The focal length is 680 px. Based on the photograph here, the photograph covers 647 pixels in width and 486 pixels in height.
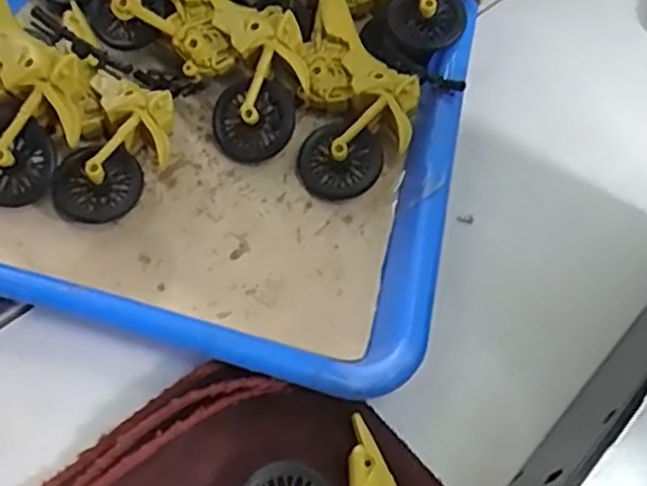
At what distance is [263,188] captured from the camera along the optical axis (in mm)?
313

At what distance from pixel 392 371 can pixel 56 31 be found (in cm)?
20.0

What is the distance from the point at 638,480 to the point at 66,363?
203 mm

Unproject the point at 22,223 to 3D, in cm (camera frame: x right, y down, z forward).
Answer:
(-13.0, -0.8, 28.7)

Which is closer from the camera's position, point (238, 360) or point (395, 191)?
point (238, 360)

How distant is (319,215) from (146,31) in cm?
12.4

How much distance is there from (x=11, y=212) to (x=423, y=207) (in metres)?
0.177

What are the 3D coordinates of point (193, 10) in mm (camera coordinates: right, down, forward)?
(-61, -110, 313)

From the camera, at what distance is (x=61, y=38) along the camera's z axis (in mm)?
281

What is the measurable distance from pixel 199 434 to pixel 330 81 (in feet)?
0.559

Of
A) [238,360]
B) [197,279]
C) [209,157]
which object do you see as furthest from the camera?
[209,157]

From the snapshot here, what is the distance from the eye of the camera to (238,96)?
314 mm

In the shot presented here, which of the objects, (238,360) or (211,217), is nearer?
(238,360)

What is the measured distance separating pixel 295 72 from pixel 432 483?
0.606 ft

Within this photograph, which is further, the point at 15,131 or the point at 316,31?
the point at 316,31

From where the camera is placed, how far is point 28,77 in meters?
0.273

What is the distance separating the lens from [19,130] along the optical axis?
0.279 metres

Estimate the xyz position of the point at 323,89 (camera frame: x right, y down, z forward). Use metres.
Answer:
(0.000, -0.073, 0.321)

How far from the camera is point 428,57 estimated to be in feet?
1.101

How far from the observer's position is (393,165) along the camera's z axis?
0.324 meters

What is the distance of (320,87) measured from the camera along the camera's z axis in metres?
0.320

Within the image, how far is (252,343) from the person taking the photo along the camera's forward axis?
0.257 metres

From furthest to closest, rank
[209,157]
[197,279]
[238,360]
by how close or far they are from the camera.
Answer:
[209,157] > [197,279] > [238,360]
